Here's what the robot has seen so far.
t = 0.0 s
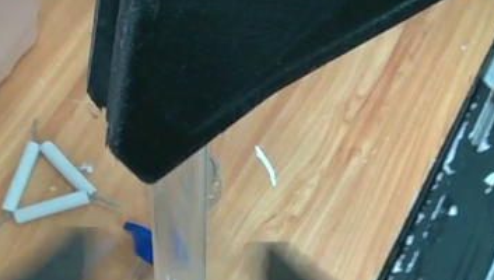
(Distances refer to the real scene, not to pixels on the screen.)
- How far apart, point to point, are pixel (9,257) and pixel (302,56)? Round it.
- ~0.37 m.
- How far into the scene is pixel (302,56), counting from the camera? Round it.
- ~0.11 m.
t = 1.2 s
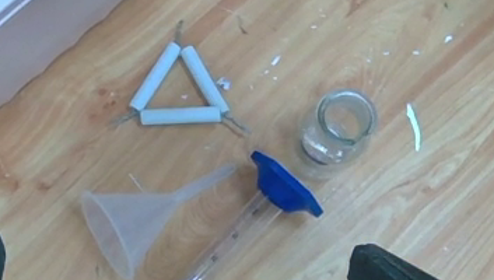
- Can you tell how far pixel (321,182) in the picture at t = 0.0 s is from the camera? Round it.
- ~0.47 m.
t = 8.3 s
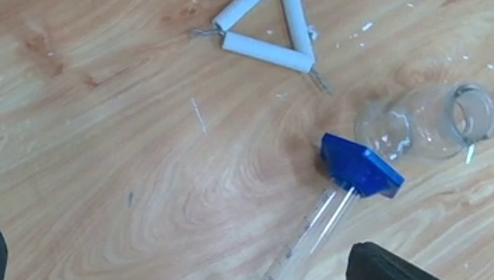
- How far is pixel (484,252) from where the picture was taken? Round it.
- ~0.43 m.
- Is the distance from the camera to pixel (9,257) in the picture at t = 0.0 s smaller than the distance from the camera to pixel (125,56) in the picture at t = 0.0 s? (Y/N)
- N.
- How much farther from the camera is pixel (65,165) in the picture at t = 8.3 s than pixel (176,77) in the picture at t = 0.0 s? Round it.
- 0.22 m.
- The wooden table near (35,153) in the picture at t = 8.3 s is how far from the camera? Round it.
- ~0.32 m.
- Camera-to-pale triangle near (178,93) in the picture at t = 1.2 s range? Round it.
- ~0.43 m.
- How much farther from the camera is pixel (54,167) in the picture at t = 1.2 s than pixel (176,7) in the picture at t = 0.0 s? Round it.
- 0.31 m.
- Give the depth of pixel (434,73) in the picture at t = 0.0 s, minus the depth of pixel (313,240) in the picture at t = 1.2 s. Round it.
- 0.11 m.
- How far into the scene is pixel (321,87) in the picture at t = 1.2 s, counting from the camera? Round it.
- ~0.44 m.
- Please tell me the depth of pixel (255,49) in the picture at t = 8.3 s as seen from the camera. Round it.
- ~0.36 m.
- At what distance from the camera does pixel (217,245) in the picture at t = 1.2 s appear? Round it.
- ~0.40 m.
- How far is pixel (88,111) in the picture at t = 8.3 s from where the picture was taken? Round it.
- ~0.33 m.
